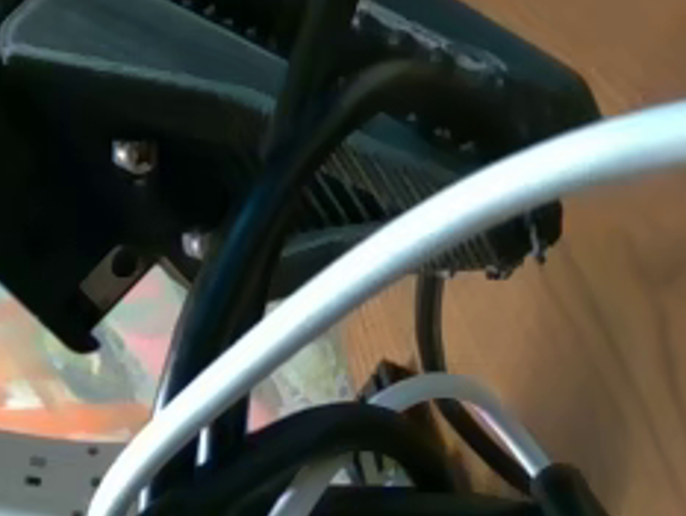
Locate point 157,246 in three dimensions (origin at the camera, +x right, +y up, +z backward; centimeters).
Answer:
(-3.4, 0.2, -17.3)

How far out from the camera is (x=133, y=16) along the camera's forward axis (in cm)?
14.3

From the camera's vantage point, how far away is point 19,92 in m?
0.147

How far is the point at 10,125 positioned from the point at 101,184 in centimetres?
1.9

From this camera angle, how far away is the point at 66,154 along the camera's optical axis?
0.158m

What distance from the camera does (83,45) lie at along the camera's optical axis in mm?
139

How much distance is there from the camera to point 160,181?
6.15 inches

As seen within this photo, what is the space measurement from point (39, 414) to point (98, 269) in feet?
3.338

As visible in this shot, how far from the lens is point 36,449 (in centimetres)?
45.2

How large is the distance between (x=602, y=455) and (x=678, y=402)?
0.046 metres

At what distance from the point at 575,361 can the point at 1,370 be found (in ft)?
2.536

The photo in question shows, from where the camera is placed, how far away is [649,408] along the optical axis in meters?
0.456

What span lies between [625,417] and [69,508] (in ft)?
0.857

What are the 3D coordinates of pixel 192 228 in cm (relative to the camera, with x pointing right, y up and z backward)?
(-2.6, 0.5, -16.5)

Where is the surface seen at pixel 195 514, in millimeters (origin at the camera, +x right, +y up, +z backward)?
(-14, -24, -88)

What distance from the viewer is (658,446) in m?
0.443

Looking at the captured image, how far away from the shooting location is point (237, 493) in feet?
0.293
